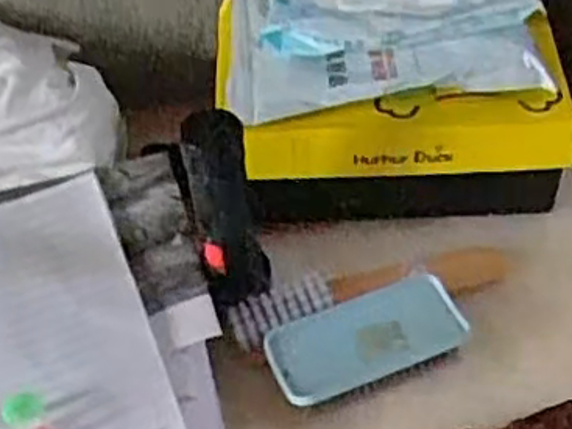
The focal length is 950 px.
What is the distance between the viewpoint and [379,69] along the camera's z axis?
66.3 centimetres

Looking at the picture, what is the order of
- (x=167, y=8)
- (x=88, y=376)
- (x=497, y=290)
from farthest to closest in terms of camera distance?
(x=167, y=8) → (x=497, y=290) → (x=88, y=376)

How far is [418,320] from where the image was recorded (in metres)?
0.626

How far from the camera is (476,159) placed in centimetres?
66.6

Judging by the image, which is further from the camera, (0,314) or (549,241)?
(549,241)

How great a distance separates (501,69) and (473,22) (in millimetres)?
38

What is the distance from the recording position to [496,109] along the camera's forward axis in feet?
2.167

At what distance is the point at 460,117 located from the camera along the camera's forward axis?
66.0 cm

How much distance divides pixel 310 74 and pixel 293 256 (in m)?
0.133

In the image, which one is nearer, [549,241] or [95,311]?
[95,311]

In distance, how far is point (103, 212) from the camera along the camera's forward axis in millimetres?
676

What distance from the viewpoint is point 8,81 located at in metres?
0.724

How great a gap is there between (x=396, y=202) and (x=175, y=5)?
24.2 cm

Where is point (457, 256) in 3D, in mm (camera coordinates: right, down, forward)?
(126, 31, 687)

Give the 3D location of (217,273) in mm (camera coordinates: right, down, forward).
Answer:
(-44, 39, 634)

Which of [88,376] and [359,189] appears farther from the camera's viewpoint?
[359,189]

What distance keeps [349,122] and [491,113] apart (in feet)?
0.330

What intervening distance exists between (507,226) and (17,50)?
0.402m

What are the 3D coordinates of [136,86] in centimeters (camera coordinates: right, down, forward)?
(-12.5, -10.8, 82.4)

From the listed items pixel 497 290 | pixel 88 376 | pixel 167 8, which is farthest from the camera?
pixel 167 8

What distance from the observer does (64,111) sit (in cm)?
72.2

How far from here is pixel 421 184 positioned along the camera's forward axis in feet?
2.248

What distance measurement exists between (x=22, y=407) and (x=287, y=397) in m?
0.158
